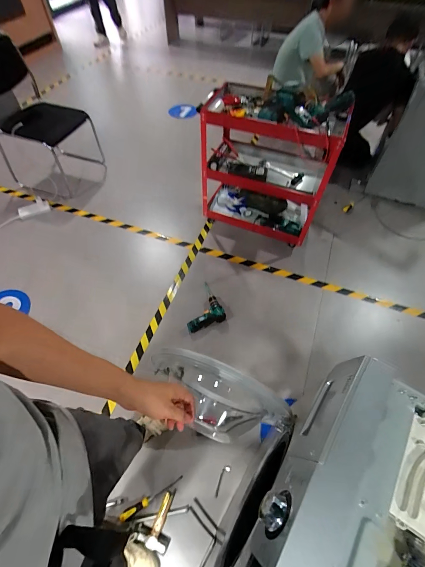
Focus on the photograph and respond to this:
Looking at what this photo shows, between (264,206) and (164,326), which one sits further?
(264,206)

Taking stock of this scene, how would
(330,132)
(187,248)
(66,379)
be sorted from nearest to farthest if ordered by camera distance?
(66,379), (330,132), (187,248)

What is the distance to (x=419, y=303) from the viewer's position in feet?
4.790

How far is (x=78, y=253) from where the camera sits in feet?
6.551

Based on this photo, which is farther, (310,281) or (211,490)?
(310,281)

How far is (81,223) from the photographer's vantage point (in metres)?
1.899

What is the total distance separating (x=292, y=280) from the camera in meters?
1.575

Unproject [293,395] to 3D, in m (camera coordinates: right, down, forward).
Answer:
(0.347, 0.479, 1.193)

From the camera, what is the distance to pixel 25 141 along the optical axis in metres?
1.715

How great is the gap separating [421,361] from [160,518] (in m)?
1.355

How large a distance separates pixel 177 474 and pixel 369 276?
53.30 inches

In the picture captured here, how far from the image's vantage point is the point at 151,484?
3.487 ft

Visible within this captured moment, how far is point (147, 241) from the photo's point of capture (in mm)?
1815

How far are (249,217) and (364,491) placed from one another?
151.2 centimetres

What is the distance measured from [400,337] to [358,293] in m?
0.291

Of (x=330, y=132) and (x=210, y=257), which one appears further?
(x=210, y=257)

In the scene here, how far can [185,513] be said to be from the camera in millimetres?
1011

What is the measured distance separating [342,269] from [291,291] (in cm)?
32.6

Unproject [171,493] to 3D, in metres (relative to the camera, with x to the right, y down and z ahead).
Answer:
(-0.154, 0.785, 1.041)

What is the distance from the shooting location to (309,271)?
158.7 cm

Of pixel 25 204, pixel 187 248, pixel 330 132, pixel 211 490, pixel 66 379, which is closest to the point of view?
pixel 66 379

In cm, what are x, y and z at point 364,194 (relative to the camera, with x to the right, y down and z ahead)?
(104.0, -61.0, 190.5)

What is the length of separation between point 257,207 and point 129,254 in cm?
91.8
